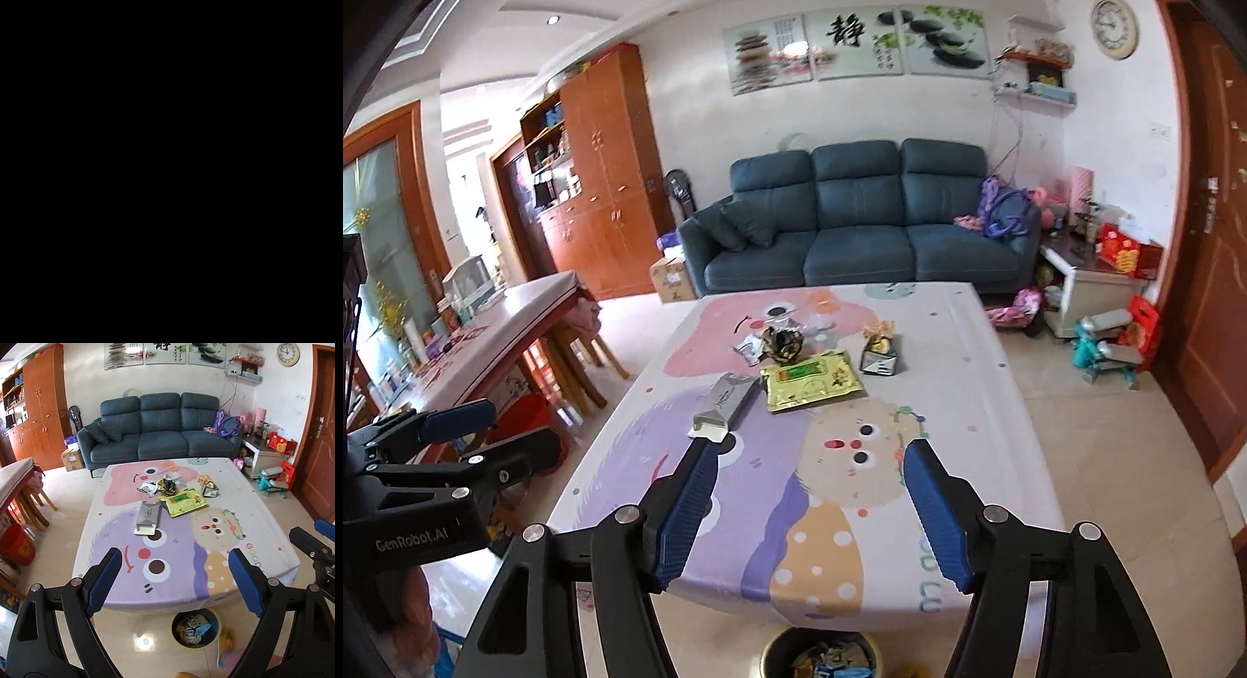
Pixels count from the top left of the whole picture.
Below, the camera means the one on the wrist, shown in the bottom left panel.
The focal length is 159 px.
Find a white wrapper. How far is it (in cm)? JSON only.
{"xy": [147, 488], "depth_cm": 63.4}
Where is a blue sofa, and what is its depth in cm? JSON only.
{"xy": [159, 430], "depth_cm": 229.5}
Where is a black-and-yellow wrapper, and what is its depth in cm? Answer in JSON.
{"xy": [165, 485], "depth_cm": 58.4}
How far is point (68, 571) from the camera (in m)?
0.993
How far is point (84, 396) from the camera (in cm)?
199.1
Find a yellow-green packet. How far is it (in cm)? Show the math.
Location: (184, 502)
Endpoints: (166, 507), (202, 495)
Apparent size = √((202 − 166)² + (507 − 495)²) = 38 px
Physical size ≈ 13.4 cm
Distance from the camera = focal length × physical size ÷ apparent size = 159 × 13.4 ÷ 38 = 56.1 cm
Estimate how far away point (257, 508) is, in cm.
55.2
